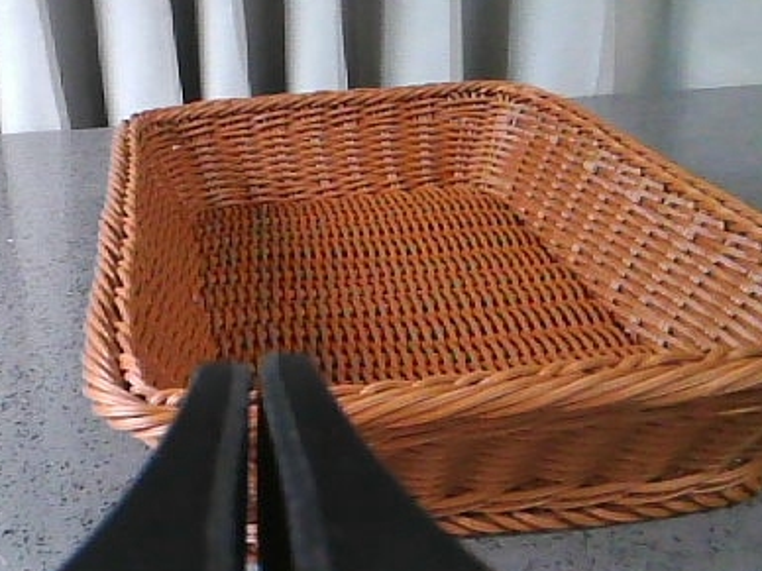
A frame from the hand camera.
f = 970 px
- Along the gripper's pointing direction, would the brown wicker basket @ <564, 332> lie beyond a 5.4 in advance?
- yes
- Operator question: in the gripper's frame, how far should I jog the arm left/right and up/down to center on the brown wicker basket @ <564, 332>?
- 12.0 cm to the right and 11.6 cm down
